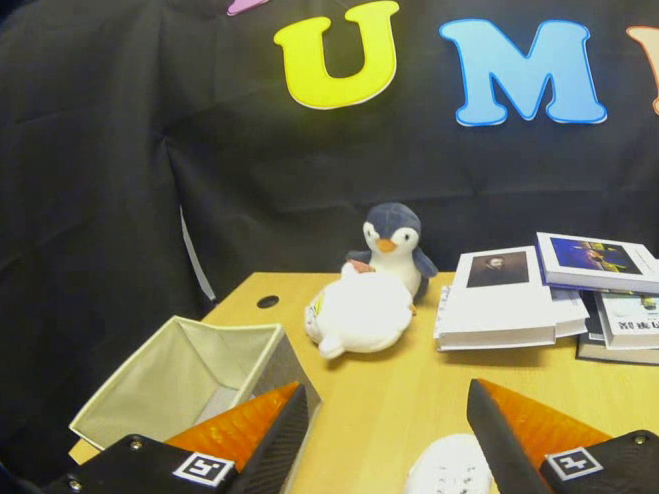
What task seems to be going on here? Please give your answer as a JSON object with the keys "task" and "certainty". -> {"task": "possibly picking up items from the table, perhaps to put them in the open bin", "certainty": "low"}
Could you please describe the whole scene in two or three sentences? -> A light wooden table stands in front of a black cloth backdrop with colourful letters on it. On the table are an open fabric bin, a toy penguin behind a plump white plush, some stacked books and a white object near the front. Two dark gripper fingers with orange inner panels reach in from the bottom of the view.
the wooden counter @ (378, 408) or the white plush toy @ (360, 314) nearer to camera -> The wooden counter
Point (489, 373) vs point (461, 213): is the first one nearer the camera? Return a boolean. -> True
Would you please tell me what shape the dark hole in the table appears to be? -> The hole in the table looks oval.
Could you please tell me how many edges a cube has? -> Twelve edges
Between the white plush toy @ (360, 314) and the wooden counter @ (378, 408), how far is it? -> 16.4 cm
